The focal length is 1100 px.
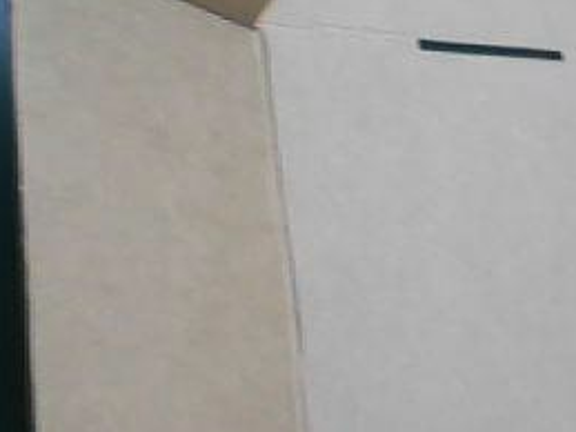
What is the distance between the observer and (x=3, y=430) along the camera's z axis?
0.29 metres

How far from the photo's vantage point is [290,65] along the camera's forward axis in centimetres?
35.4

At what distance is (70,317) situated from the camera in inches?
10.58

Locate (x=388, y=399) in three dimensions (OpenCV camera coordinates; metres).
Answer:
(0.031, 0.056, 0.334)

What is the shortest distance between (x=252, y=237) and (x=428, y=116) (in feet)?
0.27

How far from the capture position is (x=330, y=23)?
1.198ft

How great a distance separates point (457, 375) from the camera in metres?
0.35

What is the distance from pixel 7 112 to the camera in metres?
0.31

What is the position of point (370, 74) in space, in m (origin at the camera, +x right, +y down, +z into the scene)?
(0.027, -0.047, 0.365)

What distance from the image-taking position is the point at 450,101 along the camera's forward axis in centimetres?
37.5

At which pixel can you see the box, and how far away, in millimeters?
[501, 339], 356 millimeters

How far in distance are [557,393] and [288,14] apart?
5.95 inches

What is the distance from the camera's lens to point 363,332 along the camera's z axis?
1.108 ft

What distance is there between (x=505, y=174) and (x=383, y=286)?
64mm

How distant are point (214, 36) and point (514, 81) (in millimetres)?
114
